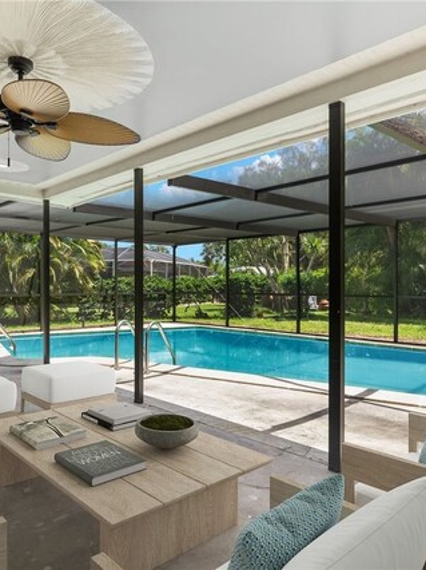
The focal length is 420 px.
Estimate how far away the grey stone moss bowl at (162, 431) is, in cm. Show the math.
Opposite edges: (134, 430), (198, 430)
Real size: about 33.4 cm
Apparent size = 198 - 134 = 64 px
Distance = focal length * real size / apparent size = 420 * 33.4 / 64 = 219.2 cm
